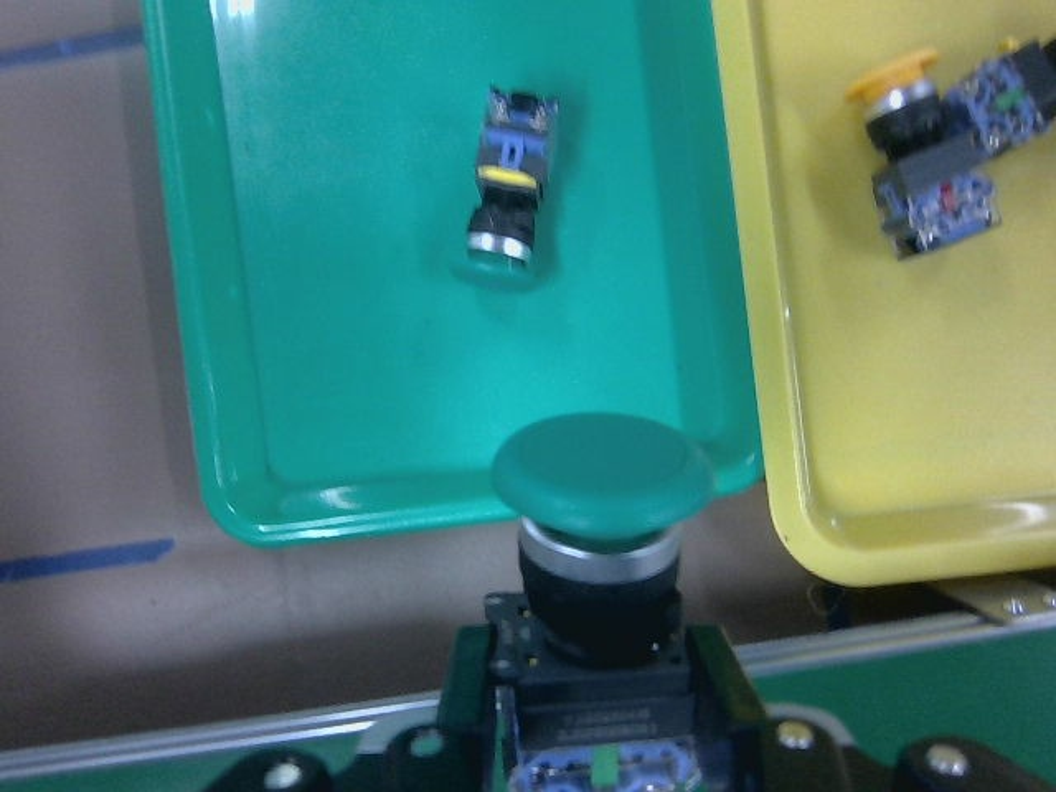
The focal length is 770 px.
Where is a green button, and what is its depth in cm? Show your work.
Pixel: (603, 477)
Edges: (494, 476), (710, 476)
Span in the image = 710 - 494 = 216 px
True span ≈ 4.0 cm
Depth = focal length · true span / span in the image = 770 · 4.0 / 216 = 14.3 cm
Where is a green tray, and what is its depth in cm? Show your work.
Pixel: (360, 380)
Edges: (176, 276), (733, 213)
Span in the image = √((733 - 176)² + (276 - 213)²) = 561 px
True span ≈ 24.2 cm
Depth = focal length · true span / span in the image = 770 · 24.2 / 561 = 33.2 cm
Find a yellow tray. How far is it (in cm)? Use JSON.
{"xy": [908, 372], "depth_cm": 34.3}
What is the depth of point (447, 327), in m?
0.352
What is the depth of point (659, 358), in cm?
34.8
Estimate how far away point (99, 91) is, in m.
0.360
